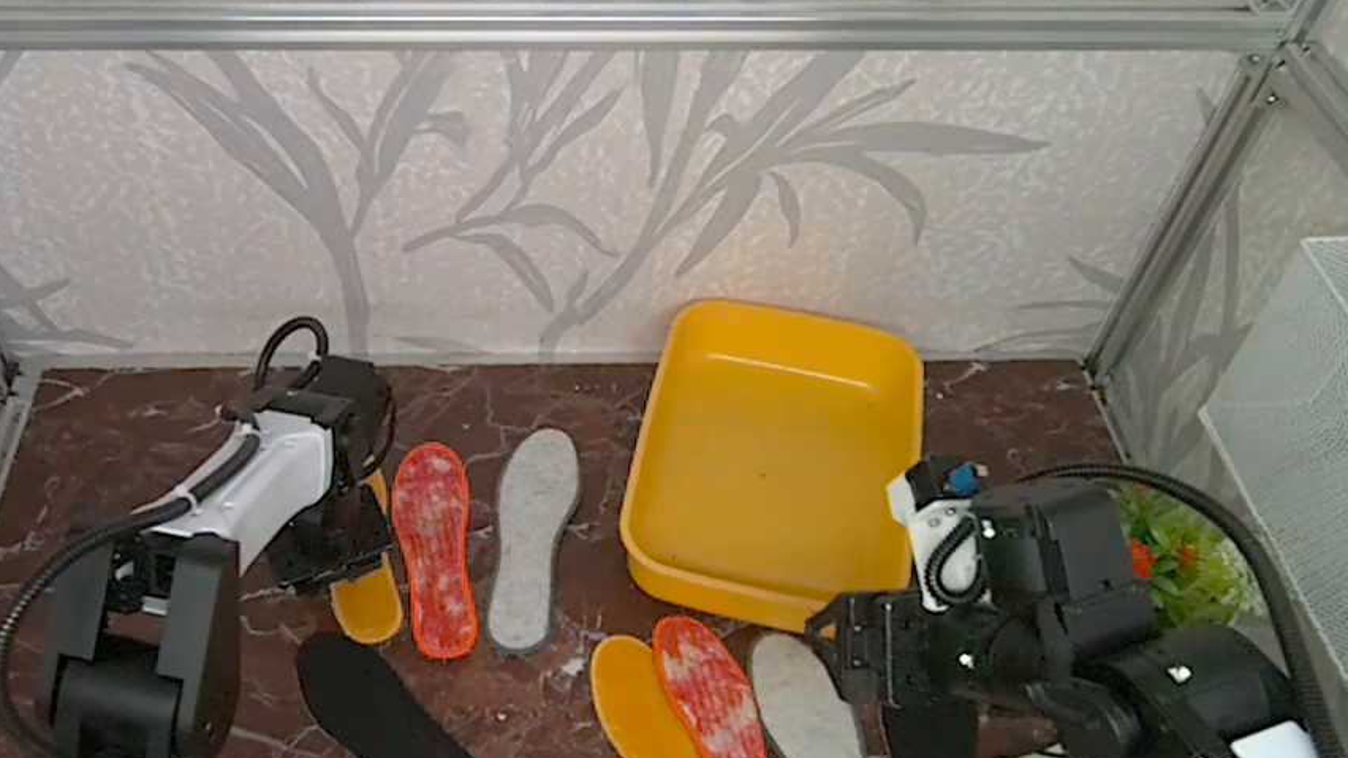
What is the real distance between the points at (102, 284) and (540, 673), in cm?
60.2
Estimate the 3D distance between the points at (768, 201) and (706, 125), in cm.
11.2
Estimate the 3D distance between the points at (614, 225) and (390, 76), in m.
0.264
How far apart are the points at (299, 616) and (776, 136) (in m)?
0.615
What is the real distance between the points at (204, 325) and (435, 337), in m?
0.247
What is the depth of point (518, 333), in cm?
124.4
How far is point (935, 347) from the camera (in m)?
1.247
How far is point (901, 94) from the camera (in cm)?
103.5
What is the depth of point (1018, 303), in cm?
122.1
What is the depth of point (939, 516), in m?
0.687
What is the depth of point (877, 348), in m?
1.177
